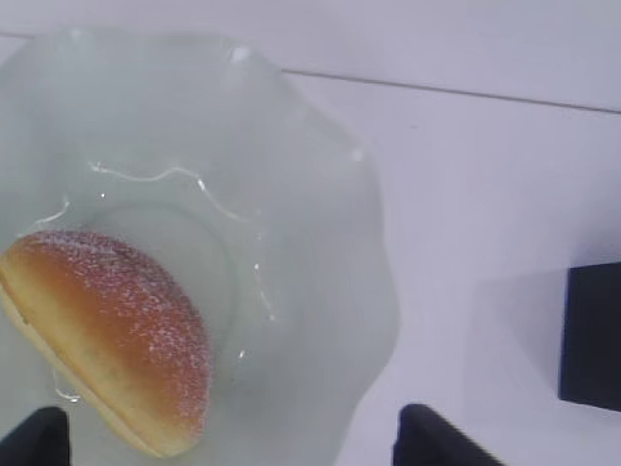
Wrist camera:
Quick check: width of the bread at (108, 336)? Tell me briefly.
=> The bread at (108, 336) measures 58 mm across.
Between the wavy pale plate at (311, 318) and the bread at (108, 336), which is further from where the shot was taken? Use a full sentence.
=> In terms of distance to the camera, between the bread at (108, 336) and the wavy pale plate at (311, 318) the larger belongs to the wavy pale plate.
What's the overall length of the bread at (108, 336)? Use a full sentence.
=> In real life, the bread at (108, 336) is about 102 mm long.
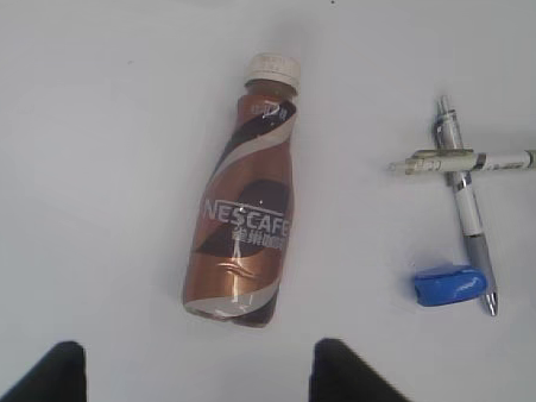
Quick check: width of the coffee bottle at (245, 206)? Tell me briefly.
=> The coffee bottle at (245, 206) measures 52 mm across.
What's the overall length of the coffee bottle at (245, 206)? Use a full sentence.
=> In real life, the coffee bottle at (245, 206) is about 162 mm long.
